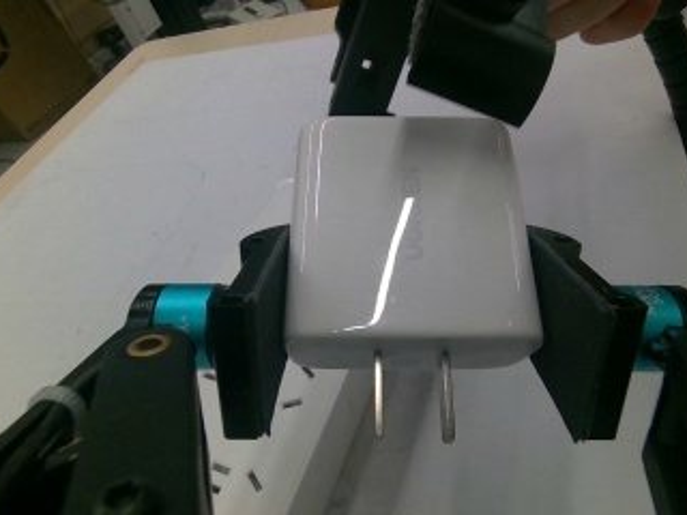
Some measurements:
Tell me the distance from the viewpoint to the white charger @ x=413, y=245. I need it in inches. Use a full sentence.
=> From the viewpoint of this photo, the white charger @ x=413, y=245 is 3.1 inches away.
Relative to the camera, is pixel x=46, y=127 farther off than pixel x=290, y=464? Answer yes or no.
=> yes
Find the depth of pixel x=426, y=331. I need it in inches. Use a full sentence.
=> From the lens, pixel x=426, y=331 is about 2.9 inches away.
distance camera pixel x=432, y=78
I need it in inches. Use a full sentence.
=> The camera sees pixel x=432, y=78 at a depth of 4.1 inches.
